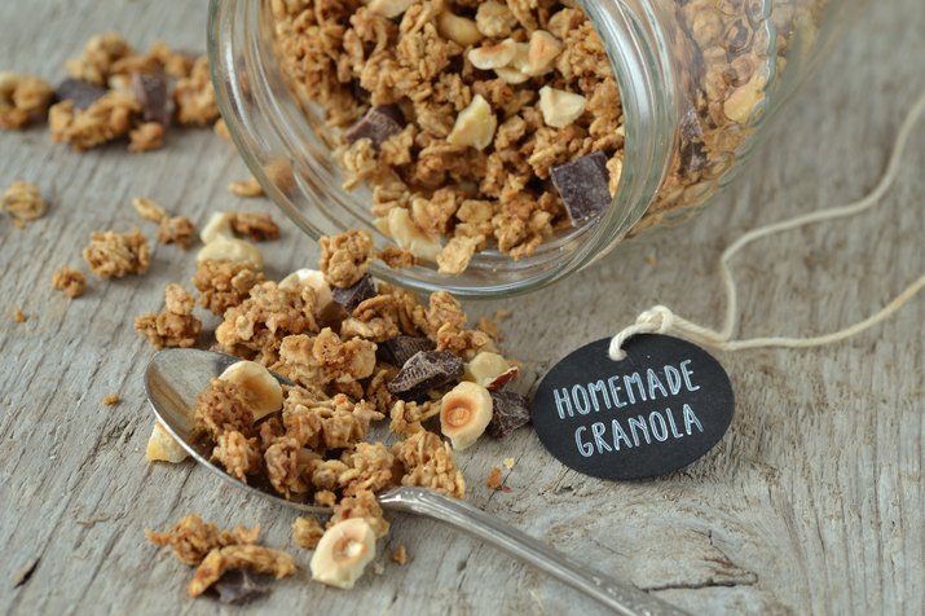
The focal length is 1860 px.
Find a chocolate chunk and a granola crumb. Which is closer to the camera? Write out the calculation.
Chocolate chunk: at (426, 373), depth ≈ 36.8 cm
Granola crumb: at (118, 254), depth ≈ 40.5 cm
Compare the depths: 36.8 < 40.5
Answer: chocolate chunk
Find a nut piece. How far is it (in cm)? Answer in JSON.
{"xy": [343, 553], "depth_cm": 33.8}
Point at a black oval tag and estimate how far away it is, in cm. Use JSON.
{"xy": [633, 407], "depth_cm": 36.9}
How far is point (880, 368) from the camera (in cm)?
39.2
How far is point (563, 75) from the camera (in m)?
0.38
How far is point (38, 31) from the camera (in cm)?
48.4
